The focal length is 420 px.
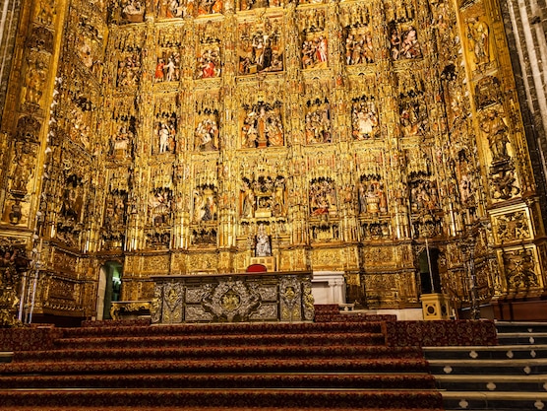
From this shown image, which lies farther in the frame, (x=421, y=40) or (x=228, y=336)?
(x=421, y=40)

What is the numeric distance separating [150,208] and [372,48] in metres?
9.21

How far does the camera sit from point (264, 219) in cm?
1347

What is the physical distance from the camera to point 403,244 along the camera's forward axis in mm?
12537

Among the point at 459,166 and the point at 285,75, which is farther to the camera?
the point at 285,75

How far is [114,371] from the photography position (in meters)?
5.45

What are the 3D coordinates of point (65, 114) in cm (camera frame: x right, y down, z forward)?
(-628, -273, 1256)

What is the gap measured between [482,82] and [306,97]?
5834 millimetres

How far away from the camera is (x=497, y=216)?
920cm

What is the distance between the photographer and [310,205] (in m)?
13.4

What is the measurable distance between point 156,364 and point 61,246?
7854 mm

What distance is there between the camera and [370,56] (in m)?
14.4

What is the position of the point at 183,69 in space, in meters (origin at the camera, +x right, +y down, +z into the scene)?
(-3.19, -4.81, 14.88)

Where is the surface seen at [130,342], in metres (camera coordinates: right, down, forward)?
(-2.11, 2.01, 6.16)

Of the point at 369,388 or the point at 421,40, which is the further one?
the point at 421,40

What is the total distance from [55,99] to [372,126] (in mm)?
9597

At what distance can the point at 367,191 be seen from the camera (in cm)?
1330

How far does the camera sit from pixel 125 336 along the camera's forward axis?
22.1 ft

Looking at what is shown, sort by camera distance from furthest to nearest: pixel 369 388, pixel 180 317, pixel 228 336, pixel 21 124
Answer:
pixel 21 124, pixel 180 317, pixel 228 336, pixel 369 388

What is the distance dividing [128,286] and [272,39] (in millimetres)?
9743

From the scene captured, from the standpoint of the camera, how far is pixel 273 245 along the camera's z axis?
42.6 feet

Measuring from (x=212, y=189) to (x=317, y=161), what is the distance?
3553 mm

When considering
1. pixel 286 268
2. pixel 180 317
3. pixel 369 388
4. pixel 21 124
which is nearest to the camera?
pixel 369 388
